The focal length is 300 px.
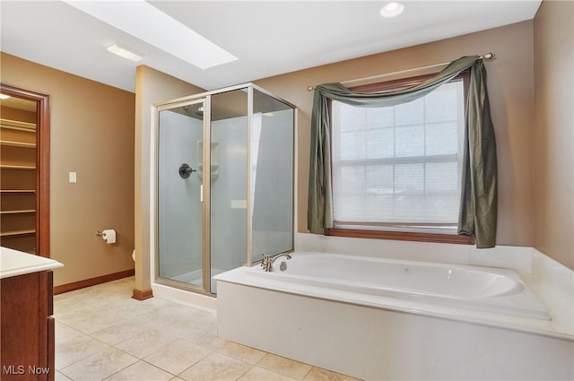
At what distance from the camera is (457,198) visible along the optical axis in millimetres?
2438

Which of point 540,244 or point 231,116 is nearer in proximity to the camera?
point 540,244

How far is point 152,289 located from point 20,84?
7.72 ft

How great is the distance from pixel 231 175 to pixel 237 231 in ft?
1.77

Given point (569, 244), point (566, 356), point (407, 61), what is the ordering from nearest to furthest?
point (566, 356) → point (569, 244) → point (407, 61)

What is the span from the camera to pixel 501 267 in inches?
89.5

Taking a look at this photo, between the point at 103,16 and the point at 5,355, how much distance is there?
227 centimetres

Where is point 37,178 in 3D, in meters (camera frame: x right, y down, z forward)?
(-2.54, -0.12, 3.01)

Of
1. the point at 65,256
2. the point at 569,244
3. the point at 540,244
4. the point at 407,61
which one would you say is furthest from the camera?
the point at 65,256

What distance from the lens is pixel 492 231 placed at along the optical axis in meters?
2.21

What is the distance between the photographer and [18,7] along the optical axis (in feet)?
6.77

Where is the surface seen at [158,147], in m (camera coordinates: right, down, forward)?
(-1.37, -0.46, 3.15)

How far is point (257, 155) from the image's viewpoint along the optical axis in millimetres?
2734

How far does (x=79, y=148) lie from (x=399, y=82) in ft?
11.3

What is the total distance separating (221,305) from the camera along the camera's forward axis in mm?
2180

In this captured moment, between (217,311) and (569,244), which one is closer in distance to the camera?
(569,244)

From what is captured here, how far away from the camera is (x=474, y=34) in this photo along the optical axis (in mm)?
2381

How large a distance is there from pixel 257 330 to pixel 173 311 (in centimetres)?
107

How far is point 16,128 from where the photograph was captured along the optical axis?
12.7 feet

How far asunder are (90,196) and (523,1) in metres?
4.34

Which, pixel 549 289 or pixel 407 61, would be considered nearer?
pixel 549 289

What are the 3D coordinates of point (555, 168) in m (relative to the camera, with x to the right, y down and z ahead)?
(1.63, -0.14, 1.79)

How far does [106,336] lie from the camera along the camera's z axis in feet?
7.18
